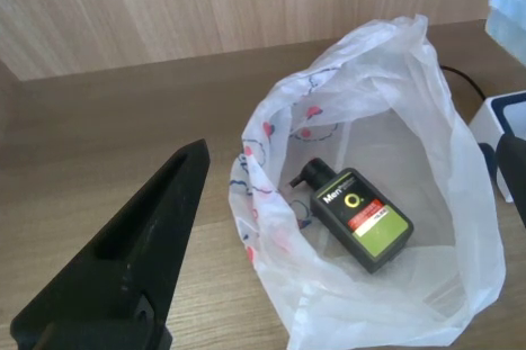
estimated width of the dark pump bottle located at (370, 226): 6.1 cm.
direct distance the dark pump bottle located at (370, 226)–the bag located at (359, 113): 16.1 cm.
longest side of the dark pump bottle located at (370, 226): 12.9 cm.
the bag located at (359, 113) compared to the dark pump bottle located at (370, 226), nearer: The dark pump bottle.
